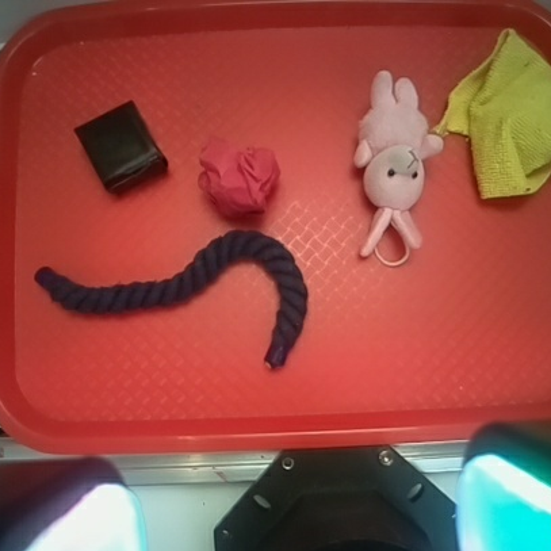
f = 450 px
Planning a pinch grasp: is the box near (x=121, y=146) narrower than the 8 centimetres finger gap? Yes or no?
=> Yes.
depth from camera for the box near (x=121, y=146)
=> 27.3 centimetres.
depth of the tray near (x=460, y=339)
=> 29.1 centimetres.
